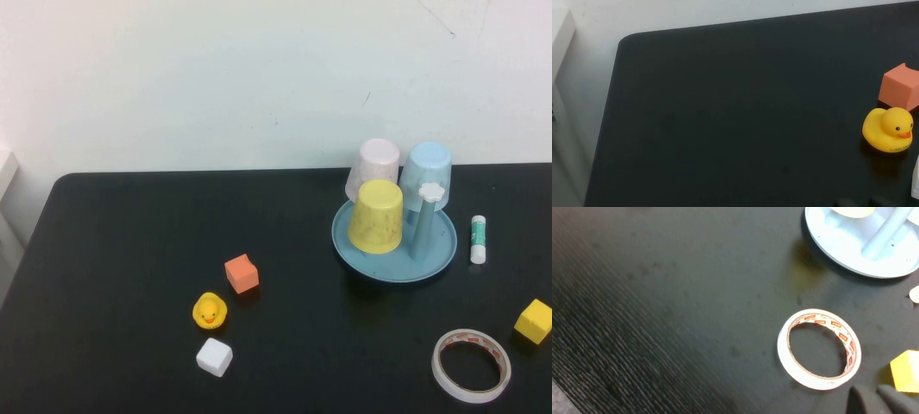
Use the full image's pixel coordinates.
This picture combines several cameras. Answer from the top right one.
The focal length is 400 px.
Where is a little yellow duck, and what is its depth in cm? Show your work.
Pixel: (889, 130)
Endpoints: (887, 110), (887, 151)
Size in the image = 151 - 110 = 41 px
Physical size ≈ 4.3 cm
Depth = focal length × physical size / size in the image = 400 × 4.3 / 41 = 42.0 cm
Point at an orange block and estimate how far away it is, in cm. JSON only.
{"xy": [900, 87], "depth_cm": 45.1}
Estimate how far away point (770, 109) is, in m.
0.485
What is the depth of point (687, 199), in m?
0.389
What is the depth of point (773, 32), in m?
0.630
